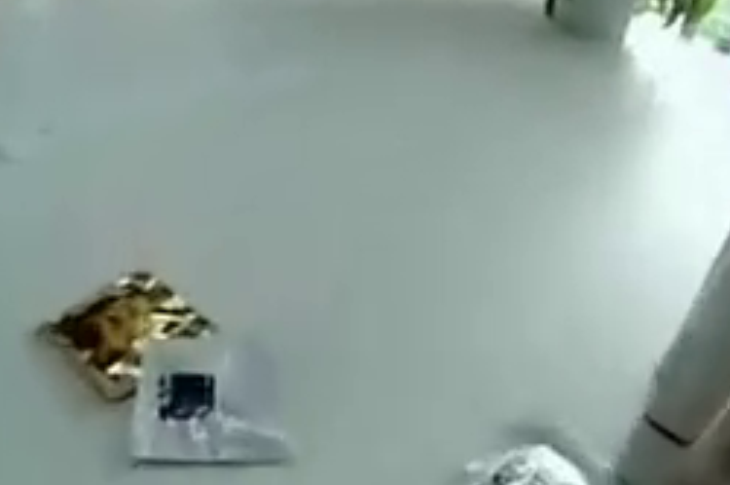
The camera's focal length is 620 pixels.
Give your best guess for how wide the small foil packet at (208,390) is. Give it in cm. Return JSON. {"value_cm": 5.6}
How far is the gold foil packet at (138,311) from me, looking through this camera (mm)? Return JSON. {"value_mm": 283}
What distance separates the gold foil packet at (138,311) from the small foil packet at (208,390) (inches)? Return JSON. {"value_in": 2.3}
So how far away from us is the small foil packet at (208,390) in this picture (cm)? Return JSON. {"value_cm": 25.1}
